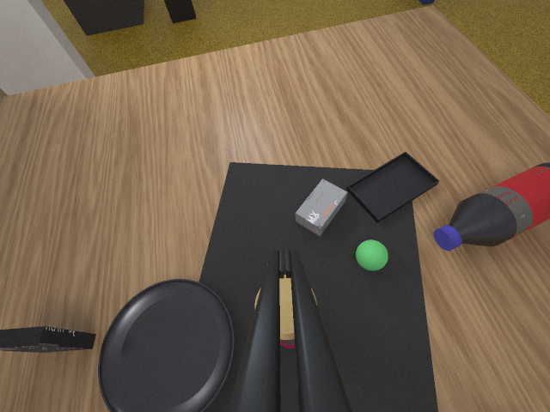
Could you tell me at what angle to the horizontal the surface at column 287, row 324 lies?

roughly 0 degrees

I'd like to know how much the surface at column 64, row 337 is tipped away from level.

roughly 90 degrees

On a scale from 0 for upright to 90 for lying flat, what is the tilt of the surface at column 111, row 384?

roughly 61 degrees

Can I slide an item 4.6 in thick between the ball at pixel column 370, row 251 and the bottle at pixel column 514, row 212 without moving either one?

no

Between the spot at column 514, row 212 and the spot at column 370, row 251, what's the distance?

roughly 6.8 in

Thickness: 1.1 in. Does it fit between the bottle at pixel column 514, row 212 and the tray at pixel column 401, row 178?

yes

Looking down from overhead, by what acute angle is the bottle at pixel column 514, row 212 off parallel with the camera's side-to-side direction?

roughly 24 degrees

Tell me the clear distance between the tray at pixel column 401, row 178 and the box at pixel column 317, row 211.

roughly 0.6 in

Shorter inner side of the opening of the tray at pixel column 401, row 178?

roughly 2.6 in

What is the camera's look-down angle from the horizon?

roughly 60 degrees

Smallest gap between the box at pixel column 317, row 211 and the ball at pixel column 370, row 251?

roughly 2.1 in

